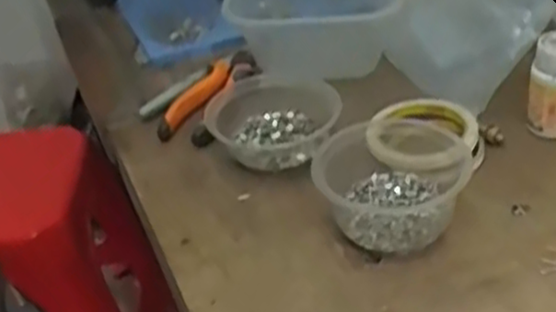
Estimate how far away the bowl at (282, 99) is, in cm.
65.9
